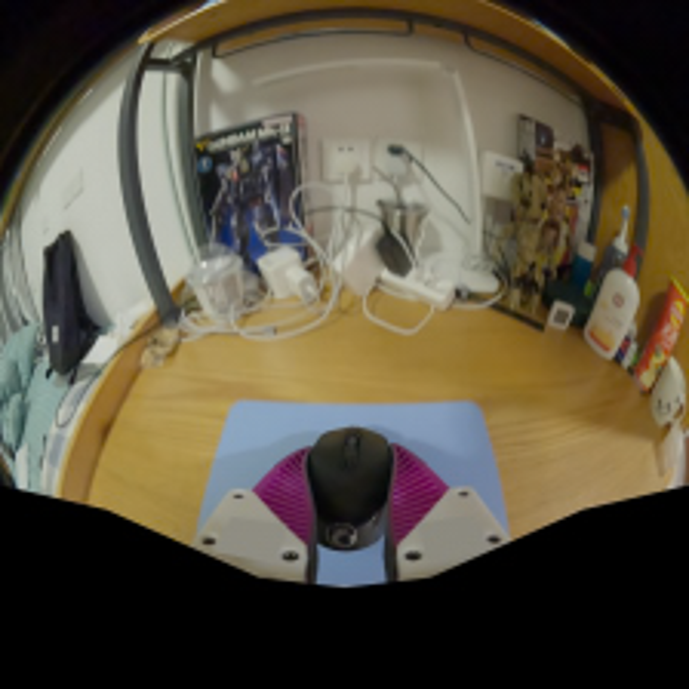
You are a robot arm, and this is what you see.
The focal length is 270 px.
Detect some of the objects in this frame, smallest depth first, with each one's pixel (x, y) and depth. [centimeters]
- blue mouse pad: [453, 441]; 22.8 cm
- clear plastic cup: [216, 281]; 34.7 cm
- Gundam model box: [247, 173]; 35.4 cm
- white power strip: [438, 293]; 36.5 cm
- white cable: [216, 327]; 37.4 cm
- white charger adapter: [358, 262]; 37.7 cm
- white wall socket: [342, 158]; 39.7 cm
- white wall socket: [398, 167]; 39.7 cm
- white charger adapter: [281, 269]; 40.5 cm
- white cable: [336, 232]; 49.9 cm

